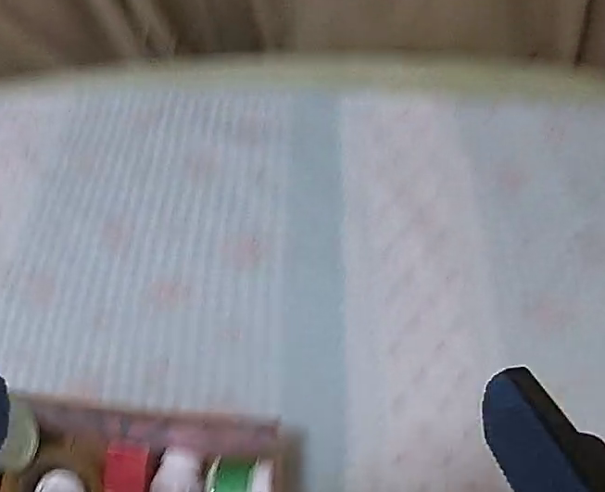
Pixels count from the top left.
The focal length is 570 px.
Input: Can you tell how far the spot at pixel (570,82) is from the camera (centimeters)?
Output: About 73.7 cm.
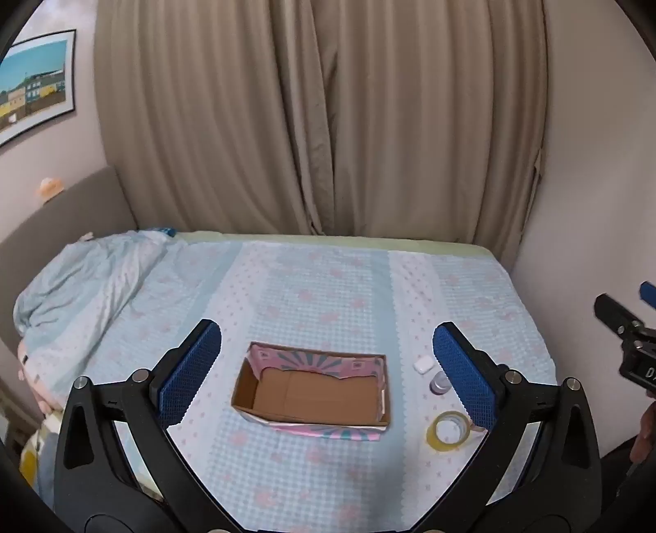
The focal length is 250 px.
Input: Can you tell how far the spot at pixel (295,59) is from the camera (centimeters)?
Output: About 65.2 cm.
